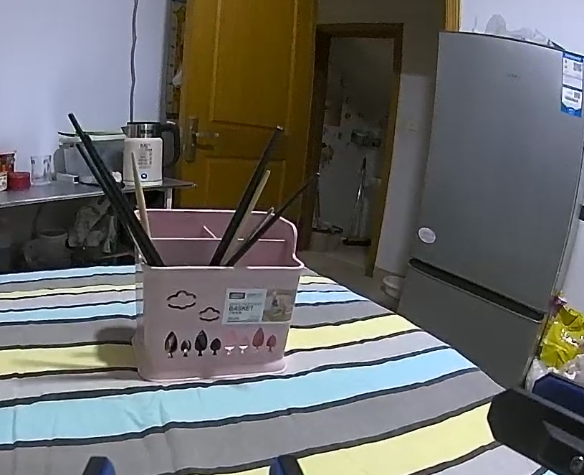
When you look at this picture and think about how far things are from the camera, which would you say is nearer, the yellow door @ <243, 69> or the pink utensil basket @ <218, 313>? Answer in a sentence.
From the camera's viewpoint, the closer of the yellow door @ <243, 69> and the pink utensil basket @ <218, 313> is the pink utensil basket.
When you look at this picture and think about how far things are from the camera, which would you say is nearer, the spot at <142, 131> or the grey fridge @ <497, 206>? Answer in a sentence.
From the camera's viewpoint, the closer of the spot at <142, 131> and the grey fridge @ <497, 206> is the grey fridge @ <497, 206>.
When you look at this picture and think about how far things are from the camera, which would you say is nearer, the kettle @ <150, 152> or the spot at <87, 272>? Answer in a sentence.
From the camera's viewpoint, the closer of the kettle @ <150, 152> and the spot at <87, 272> is the spot at <87, 272>.
When you look at this picture and think about how far things are from the camera, which would you say is nearer, the spot at <169, 2> or the spot at <322, 44>? Answer in a sentence.
From the camera's viewpoint, the closer of the spot at <169, 2> and the spot at <322, 44> is the spot at <169, 2>.
Say the depth of the spot at <46, 229>. Answer in a sentence.
The camera sees the spot at <46, 229> at a depth of 5 feet.
